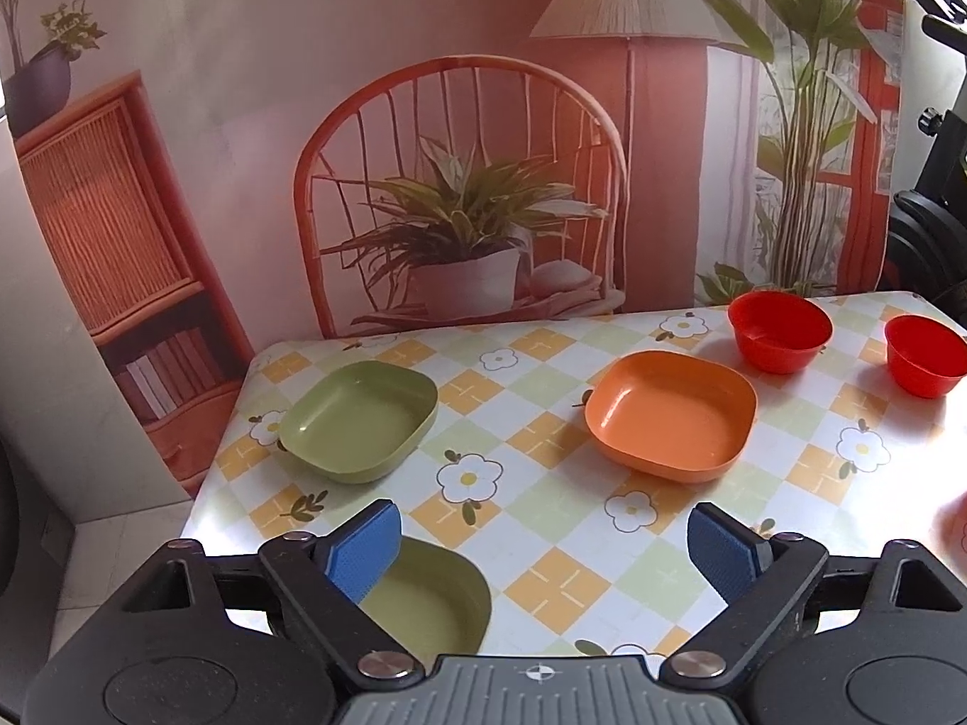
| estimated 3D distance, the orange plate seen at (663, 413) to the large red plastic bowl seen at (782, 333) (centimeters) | 20.4 |
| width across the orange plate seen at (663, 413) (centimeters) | 15.2 |
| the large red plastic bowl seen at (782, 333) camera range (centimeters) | 58.5 |
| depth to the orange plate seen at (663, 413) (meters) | 0.507 |
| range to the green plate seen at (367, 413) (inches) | 21.2 |
